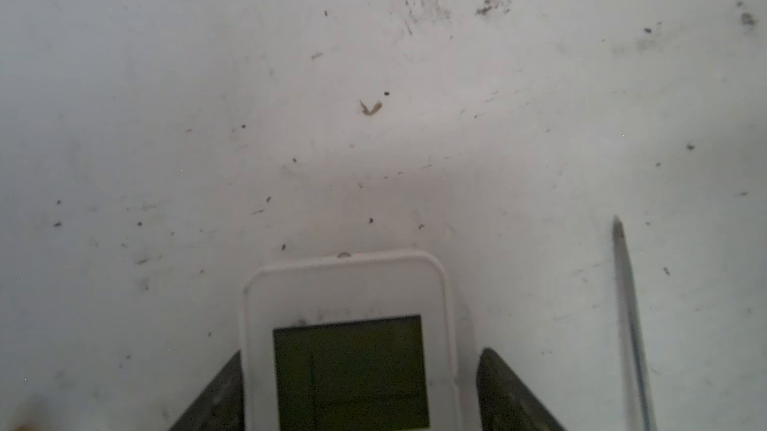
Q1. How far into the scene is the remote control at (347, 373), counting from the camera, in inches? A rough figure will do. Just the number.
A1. 3

